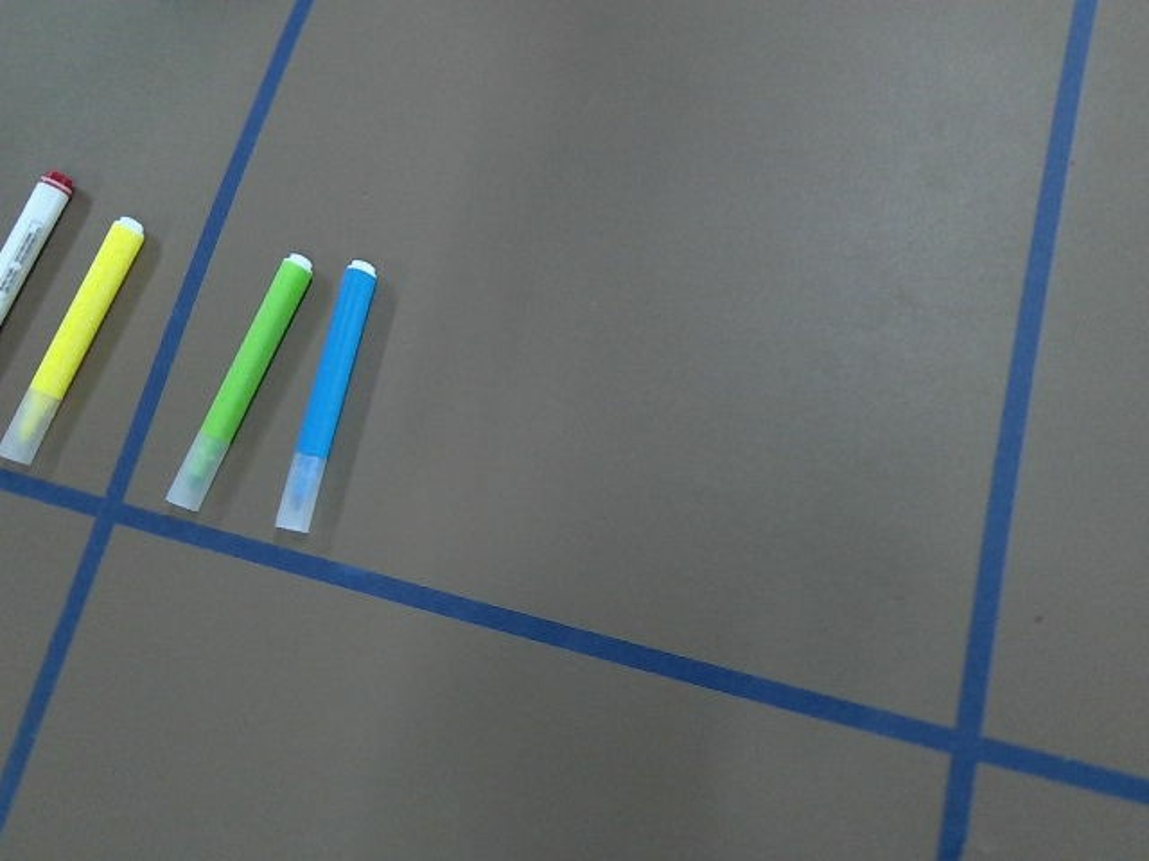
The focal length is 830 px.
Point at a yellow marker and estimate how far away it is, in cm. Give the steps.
Location: (117, 252)
Edge pixels: (11, 460), (134, 219)
Apparent span = √((134 - 11)² + (460 - 219)²) = 271 px
Actual span ≈ 12.3 cm
Distance from the camera = focal length · actual span / apparent span = 830 · 12.3 / 271 = 37.7 cm
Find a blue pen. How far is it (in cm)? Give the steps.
Location: (320, 422)
Edge pixels: (290, 530), (363, 262)
Apparent span = √((363 - 290)² + (530 - 262)²) = 278 px
Actual span ≈ 12.1 cm
Distance from the camera = focal length · actual span / apparent span = 830 · 12.1 / 278 = 36.1 cm
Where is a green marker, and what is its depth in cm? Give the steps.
Location: (273, 318)
Edge pixels: (181, 504), (302, 257)
Apparent span = √((302 - 181)² + (504 - 257)²) = 275 px
Actual span ≈ 12.1 cm
Distance from the camera = focal length · actual span / apparent span = 830 · 12.1 / 275 = 36.5 cm
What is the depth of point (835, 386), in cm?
34.6
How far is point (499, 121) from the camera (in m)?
0.39
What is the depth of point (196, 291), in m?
0.39
